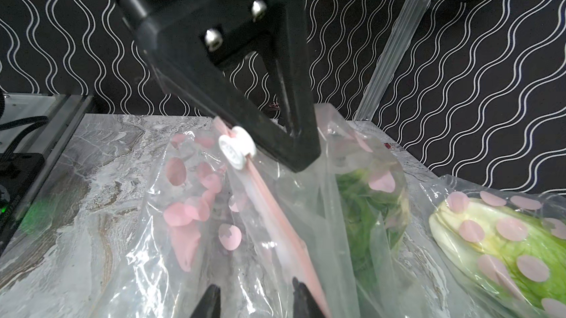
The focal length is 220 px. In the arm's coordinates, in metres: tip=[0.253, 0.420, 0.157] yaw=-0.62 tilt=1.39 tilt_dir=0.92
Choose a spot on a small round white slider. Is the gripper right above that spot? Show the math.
Small round white slider: pixel (233, 152)
Where the gripper would land: below the image
Gap right in the image ≈ -0.020 m
Gap up in the image ≈ 0.032 m
Image right, in the arm's axes = (cos(yaw), sin(yaw)) = (cos(-0.62), sin(-0.62)) = (0.814, -0.581)
Image up, in the arm's axes = (-sin(yaw), cos(yaw)) = (0.581, 0.814)
Move = gap right * image right + gap up * image up = -0.020 * (0.814, -0.581) + 0.032 * (0.581, 0.814) = (0.002, 0.038) m
New position = tip + move = (0.253, 0.420) + (0.002, 0.038) = (0.255, 0.458) m
Distance to move = sqrt(0.002^2 + 0.038^2) = 0.038 m
Lined up (within 0.02 m)? 0.038 >= 0.02, so no
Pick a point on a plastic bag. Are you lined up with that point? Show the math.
Plastic bag: pixel (511, 239)
Where the gripper would land: below the image
Gap right in the image ≈ 0.314 m
Gap up in the image ≈ 0.122 m
Image right, in the arm's axes = (cos(yaw), sin(yaw)) = (cos(-0.62), sin(-0.62)) = (0.814, -0.581)
Image up, in the arm's axes = (-sin(yaw), cos(yaw)) = (0.581, 0.814)
Move = gap right * image right + gap up * image up = 0.314 * (0.814, -0.581) + 0.122 * (0.581, 0.814) = (0.326, -0.083) m
New position = tip + move = (0.253, 0.420) + (0.326, -0.083) = (0.579, 0.337) m
Distance to move = sqrt(0.326^2 + (-0.083)^2) = 0.336 m
Lined up (within 0.02 m)? 0.336 >= 0.02, so no
